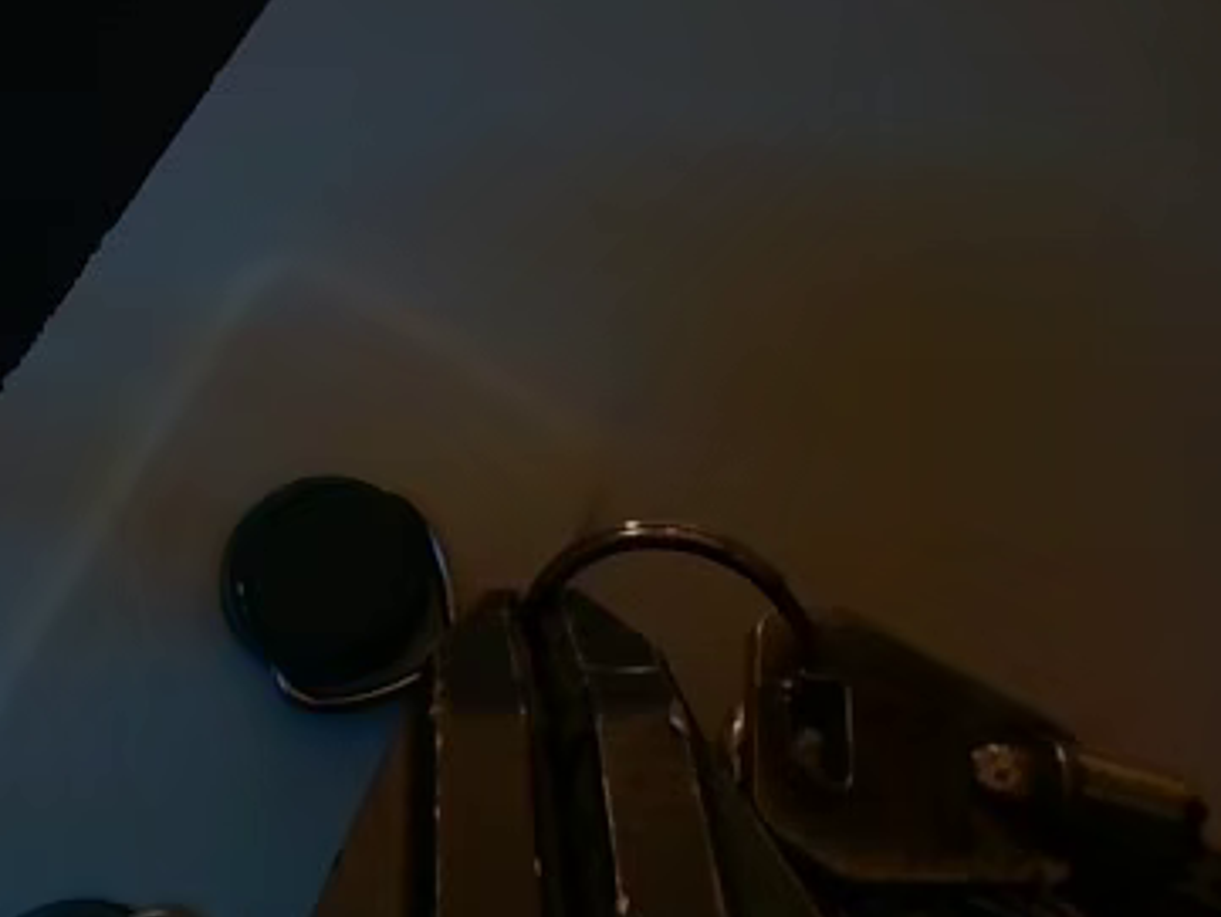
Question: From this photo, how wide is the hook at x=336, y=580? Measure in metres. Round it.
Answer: Something like 0.02 metres.

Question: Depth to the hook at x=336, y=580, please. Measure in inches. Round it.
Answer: Around 5 inches.

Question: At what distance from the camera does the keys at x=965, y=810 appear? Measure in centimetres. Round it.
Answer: About 11 centimetres from the camera.

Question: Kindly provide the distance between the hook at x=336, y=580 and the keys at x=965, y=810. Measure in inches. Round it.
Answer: ~2 inches

